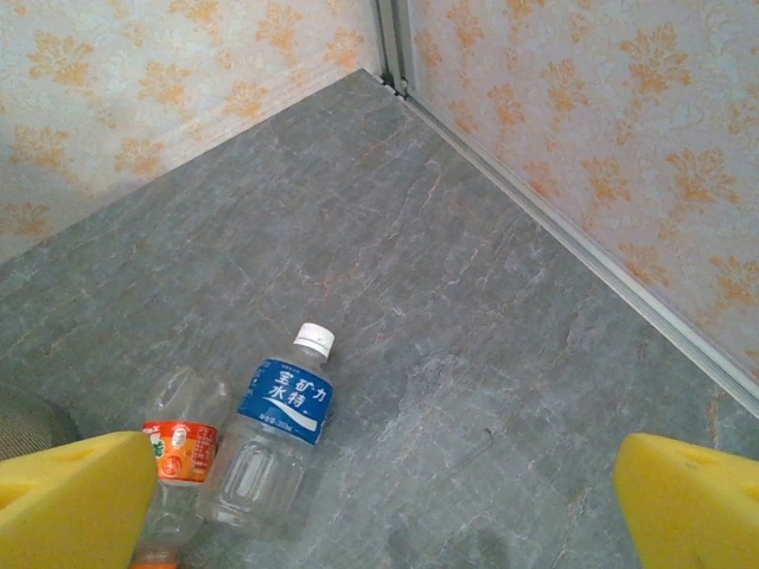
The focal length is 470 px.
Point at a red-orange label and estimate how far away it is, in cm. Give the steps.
Position in the image: (183, 445)
Opposite edges: (176, 480), (180, 421)
Span in the image = sqrt((180 - 176)^2 + (480 - 421)^2) = 59 px
True span: about 4.1 cm
Distance = focal length * true span / span in the image = 470 * 4.1 / 59 = 32.7 cm
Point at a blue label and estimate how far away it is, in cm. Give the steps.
Position in the image: (288, 397)
Opposite edges: (250, 382), (326, 414)
Span in the image = sqrt((326 - 250)^2 + (414 - 382)^2) = 82 px
True span: about 6.4 cm
Distance = focal length * true span / span in the image = 470 * 6.4 / 82 = 36.7 cm
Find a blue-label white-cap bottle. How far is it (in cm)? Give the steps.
Position in the image: (249, 492)
Opposite edges: (235, 525), (318, 326)
Span in the image = sqrt((318 - 235)^2 + (525 - 326)^2) = 216 px
True span: about 15.6 cm
Distance = focal length * true span / span in the image = 470 * 15.6 / 216 = 33.9 cm
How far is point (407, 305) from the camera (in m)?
0.436
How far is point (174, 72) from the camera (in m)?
0.498
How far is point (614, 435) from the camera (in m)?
0.356
